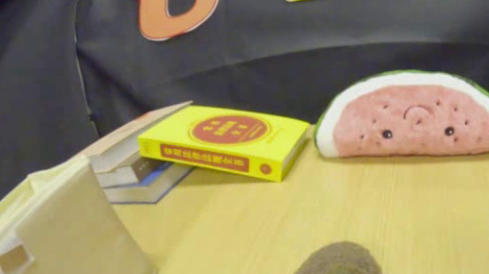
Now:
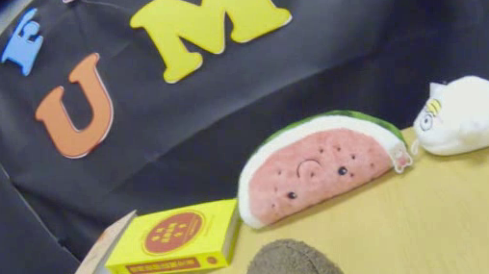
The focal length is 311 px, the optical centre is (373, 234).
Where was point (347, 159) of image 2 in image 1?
[460, 122]
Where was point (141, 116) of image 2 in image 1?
[241, 21]
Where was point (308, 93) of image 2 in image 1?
[420, 57]
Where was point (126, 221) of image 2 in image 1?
[178, 107]
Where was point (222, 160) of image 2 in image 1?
[304, 86]
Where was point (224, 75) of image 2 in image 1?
[344, 12]
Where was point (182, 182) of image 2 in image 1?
[249, 97]
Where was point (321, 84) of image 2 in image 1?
[437, 53]
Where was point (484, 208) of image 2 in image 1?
out of view
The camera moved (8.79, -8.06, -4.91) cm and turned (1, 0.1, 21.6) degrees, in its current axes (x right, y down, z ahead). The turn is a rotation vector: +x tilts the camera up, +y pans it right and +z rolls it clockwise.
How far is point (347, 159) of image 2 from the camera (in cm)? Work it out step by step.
Match in image 1: (460, 122)
Lens distortion: too large to triangulate
Depth ~ 46.5 cm
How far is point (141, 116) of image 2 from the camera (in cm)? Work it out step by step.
Match in image 1: (241, 21)
Lens distortion: too large to triangulate
Depth ~ 58.4 cm
